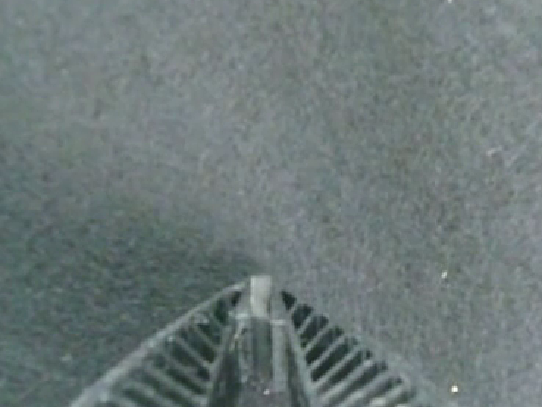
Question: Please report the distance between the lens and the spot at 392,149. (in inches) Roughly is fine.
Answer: 6 inches

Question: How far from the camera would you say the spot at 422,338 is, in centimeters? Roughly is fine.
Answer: 15 centimeters

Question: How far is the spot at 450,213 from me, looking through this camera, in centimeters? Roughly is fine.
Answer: 15 centimeters

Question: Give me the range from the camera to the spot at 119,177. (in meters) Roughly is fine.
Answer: 0.15 meters

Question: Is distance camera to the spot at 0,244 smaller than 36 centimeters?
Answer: yes

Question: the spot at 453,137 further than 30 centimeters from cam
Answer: no

